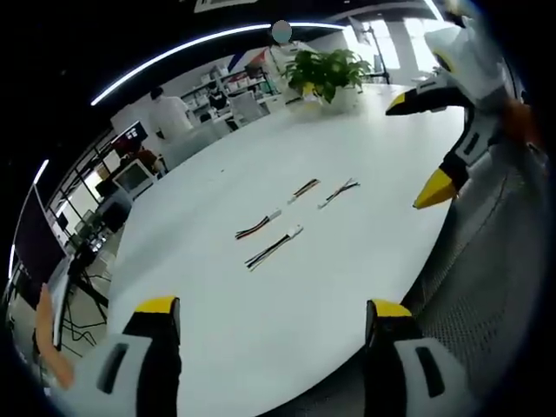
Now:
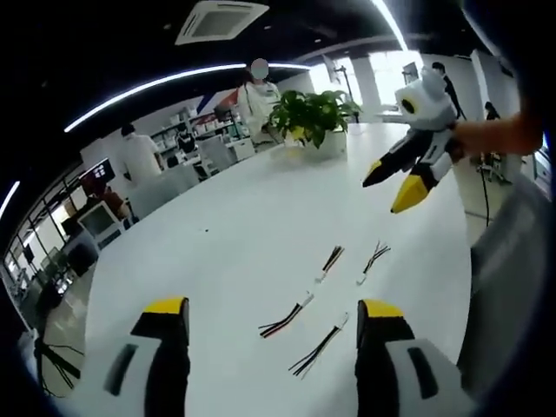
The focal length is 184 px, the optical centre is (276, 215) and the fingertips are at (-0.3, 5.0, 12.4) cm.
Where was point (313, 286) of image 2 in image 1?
[284, 205]
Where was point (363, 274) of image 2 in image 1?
[326, 201]
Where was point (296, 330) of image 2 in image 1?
[260, 235]
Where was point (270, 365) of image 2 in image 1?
[234, 258]
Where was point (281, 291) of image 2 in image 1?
[259, 206]
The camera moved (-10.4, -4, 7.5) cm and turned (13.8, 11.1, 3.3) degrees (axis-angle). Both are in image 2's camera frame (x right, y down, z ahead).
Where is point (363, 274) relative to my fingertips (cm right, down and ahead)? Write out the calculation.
Match in image 1: (326, 201)
Lens distortion: too large to triangulate
Estimated depth ≈ 24.0 cm
Right of the camera ≈ 13.0 cm
Down from the camera ≈ 8.8 cm
Offset = (right, down, depth) - fingertips = (13.0, 8.8, 24.0) - (-0.3, 5.0, 12.4) = (13.3, 3.8, 11.6) cm
Would the fingertips close on that exact spot? no
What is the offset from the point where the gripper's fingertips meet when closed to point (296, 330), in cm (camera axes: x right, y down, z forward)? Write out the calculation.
Match in image 1: (260, 235)
Lens distortion: significant, but it mostly cancels in the depth
With the camera's turn undone = (260, 235) rotated by (-13.8, -11.1, -3.3) degrees = (223, 286)
Shift in x = 223 - 296 = -73 px
Pixels from centre = 223 - 276 = -53 px
Depth = (focal length * move right - pixels from centre * move ahead) / shift = (184 * (-10.4) - (-53) * 7.5) / (-73) = (-1913.6 - (-397.5)) / (-73) = -1516.1 / (-73) = 20.8 cm
Right of the camera ≈ 2.7 cm
Down from the camera ≈ 15.3 cm
Offset = (right, down, depth) - fingertips = (2.7, 15.3, 20.8) - (-0.3, 5.0, 12.4) = (3.0, 10.3, 8.4) cm
Would the fingertips close on that exact spot? no
